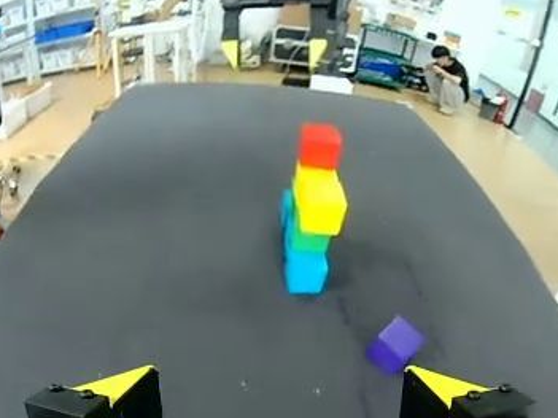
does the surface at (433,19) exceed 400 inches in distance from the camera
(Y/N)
N.
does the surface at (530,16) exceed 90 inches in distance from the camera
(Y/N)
Y.
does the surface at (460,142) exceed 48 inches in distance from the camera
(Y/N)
Y.
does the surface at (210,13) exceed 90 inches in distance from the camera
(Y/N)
Y.
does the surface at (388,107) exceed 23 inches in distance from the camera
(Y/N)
Y.
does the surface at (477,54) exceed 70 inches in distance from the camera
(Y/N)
Y.
